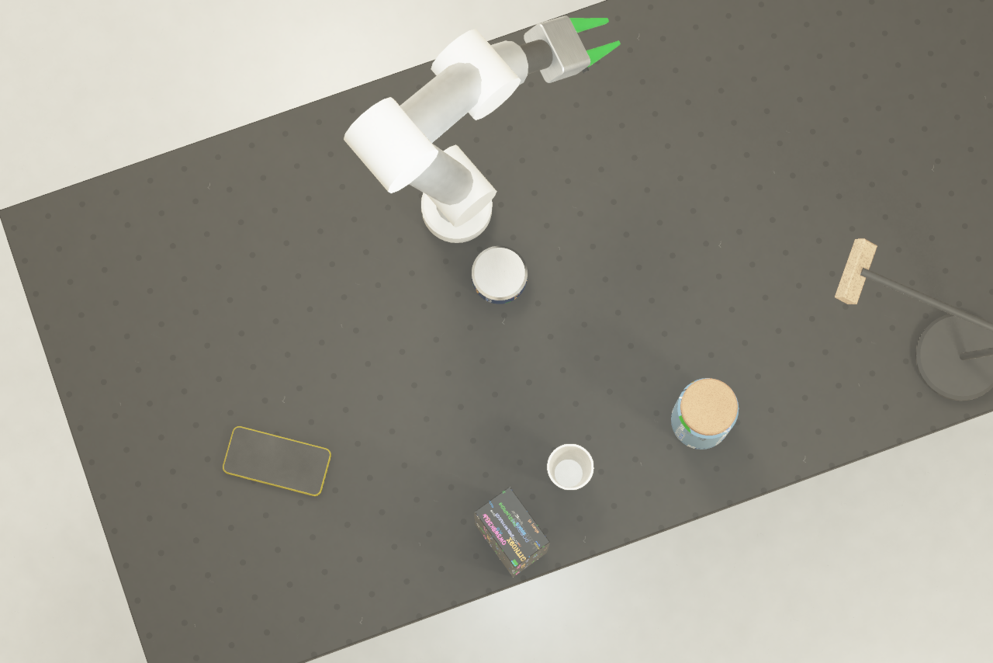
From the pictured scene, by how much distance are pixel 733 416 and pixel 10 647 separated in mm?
1557

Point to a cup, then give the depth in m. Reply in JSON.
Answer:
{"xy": [570, 466], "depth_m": 3.345}

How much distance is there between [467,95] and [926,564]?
1628mm

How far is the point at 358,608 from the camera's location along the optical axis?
10.846 ft

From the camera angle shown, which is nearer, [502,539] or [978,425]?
[502,539]

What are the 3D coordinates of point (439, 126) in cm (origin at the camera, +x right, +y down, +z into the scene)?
(-7.4, -26.4, 287.0)

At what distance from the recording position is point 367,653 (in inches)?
160.14

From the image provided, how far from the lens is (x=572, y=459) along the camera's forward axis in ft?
10.96

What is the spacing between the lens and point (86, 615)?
13.376 ft

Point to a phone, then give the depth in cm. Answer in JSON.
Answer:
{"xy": [277, 461], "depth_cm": 333.9}

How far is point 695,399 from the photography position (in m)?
3.23

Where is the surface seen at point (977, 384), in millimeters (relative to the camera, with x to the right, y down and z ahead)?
(727, 80, 3360)

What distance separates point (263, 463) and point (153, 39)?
1.26 m

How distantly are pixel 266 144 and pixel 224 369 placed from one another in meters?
0.36

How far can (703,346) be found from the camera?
338.6cm

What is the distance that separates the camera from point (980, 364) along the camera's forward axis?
336.6 centimetres

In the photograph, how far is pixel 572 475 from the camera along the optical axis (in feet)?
10.97

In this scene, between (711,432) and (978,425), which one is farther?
(978,425)
